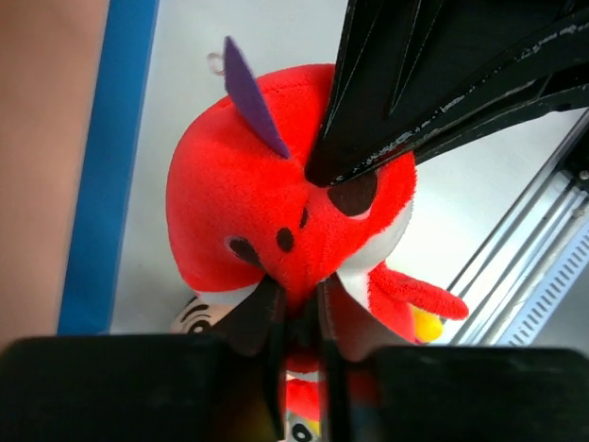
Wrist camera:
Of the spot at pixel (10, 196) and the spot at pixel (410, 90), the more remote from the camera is the spot at pixel (10, 196).
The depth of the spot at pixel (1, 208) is 28.2cm.
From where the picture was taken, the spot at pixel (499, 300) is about 47.8cm away.
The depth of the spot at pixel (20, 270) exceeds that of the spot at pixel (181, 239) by 13.9cm.
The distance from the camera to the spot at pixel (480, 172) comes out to 49.5cm.
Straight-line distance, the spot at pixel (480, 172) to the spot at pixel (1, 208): 52.6cm.
